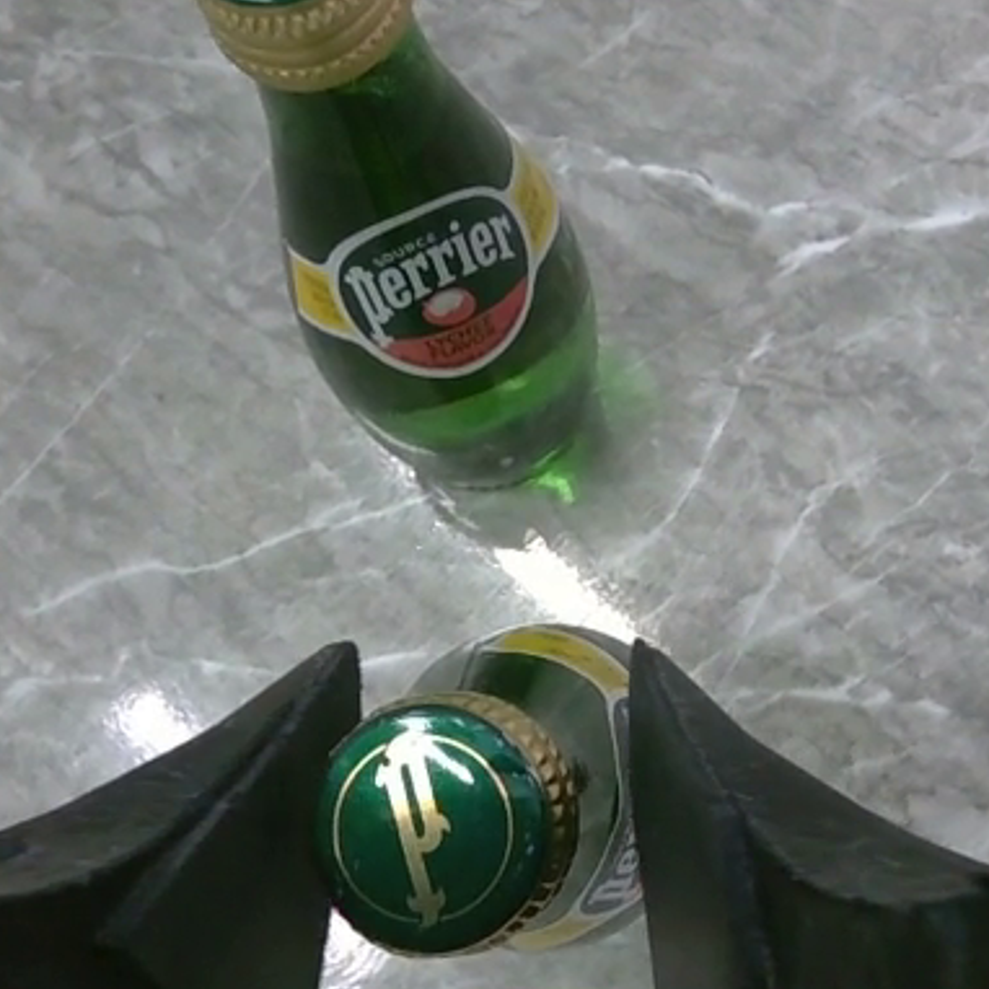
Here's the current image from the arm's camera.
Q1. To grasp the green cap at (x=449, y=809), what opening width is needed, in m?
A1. 0.028 metres

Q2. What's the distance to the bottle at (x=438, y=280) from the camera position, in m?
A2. 0.183 metres

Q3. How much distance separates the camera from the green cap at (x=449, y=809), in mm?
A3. 103 millimetres

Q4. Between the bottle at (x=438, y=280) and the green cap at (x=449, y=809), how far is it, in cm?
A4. 10.9 centimetres

